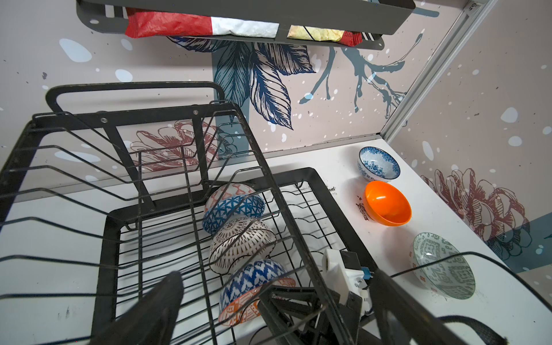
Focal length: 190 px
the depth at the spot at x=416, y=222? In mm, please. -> 514 millimetres or so.
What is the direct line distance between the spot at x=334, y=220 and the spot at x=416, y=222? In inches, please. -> They're about 10 inches apart.
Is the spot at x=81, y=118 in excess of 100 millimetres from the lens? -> yes
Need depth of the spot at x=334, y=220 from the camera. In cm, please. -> Somewhere near 43 centimetres.
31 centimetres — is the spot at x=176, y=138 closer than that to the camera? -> no
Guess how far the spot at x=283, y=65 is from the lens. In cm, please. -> Maybe 44 centimetres.
